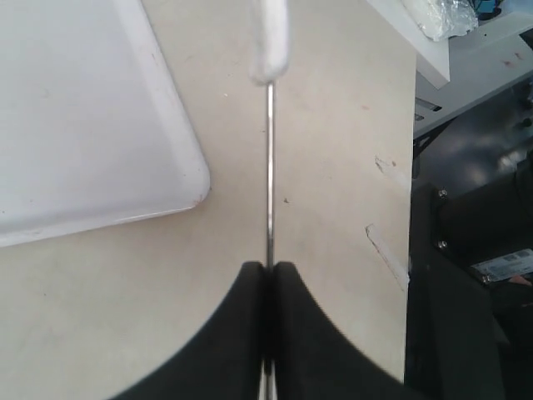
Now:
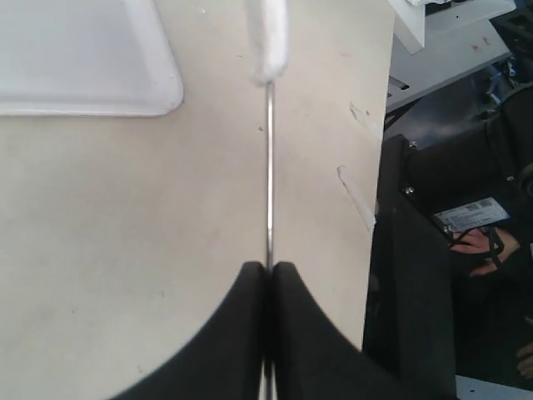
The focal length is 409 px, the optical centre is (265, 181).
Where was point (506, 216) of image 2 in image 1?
out of view
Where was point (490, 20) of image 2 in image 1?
[520, 35]
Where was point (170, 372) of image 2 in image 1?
on the gripper
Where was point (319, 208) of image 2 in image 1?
[349, 274]
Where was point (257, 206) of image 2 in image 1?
hidden
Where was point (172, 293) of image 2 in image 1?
hidden
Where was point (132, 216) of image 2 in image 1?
[168, 312]
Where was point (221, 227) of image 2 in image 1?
hidden
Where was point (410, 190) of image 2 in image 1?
[443, 244]
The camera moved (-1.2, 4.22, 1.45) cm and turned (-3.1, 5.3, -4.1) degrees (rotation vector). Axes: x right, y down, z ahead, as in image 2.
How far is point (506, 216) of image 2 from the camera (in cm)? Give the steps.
Match in image 1: out of view, so can't triangulate
Estimated depth: about 40.8 cm
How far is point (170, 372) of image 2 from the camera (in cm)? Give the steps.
Match in image 1: it moves with the camera, so can't triangulate
Estimated depth: about 6.5 cm
